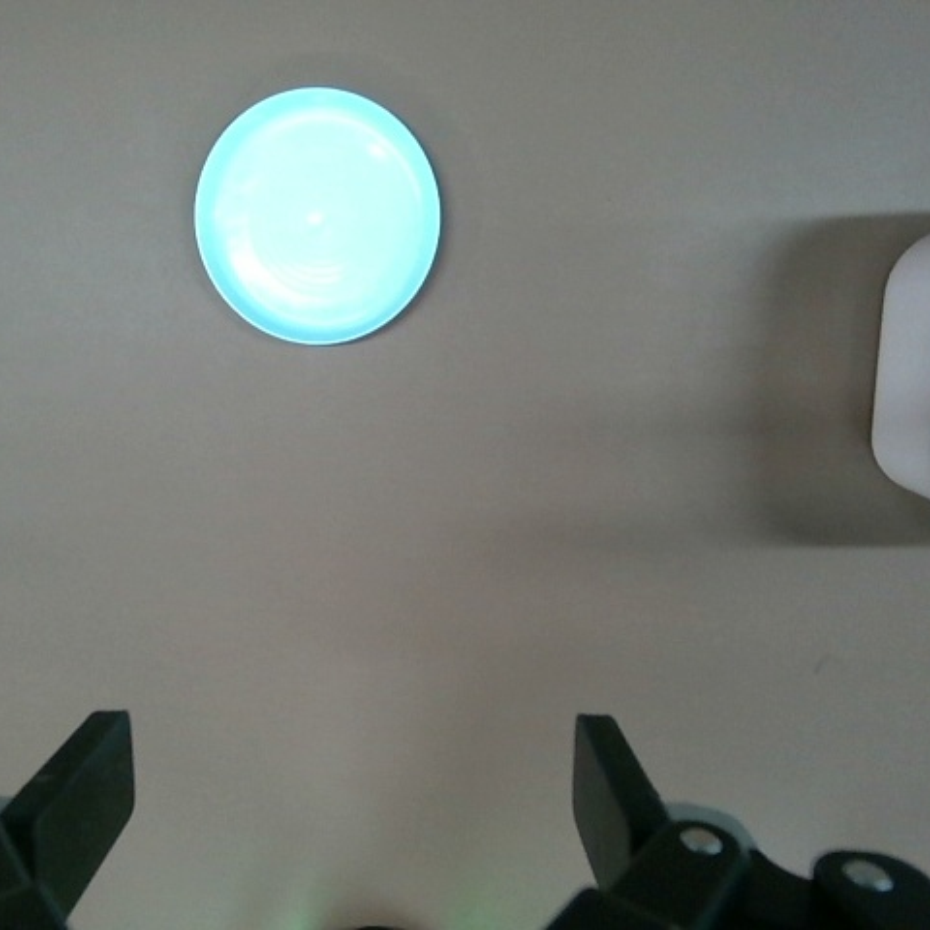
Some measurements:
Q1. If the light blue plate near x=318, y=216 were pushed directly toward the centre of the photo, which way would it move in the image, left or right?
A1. Right.

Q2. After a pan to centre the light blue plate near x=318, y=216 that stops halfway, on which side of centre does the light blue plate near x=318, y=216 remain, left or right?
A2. Left.

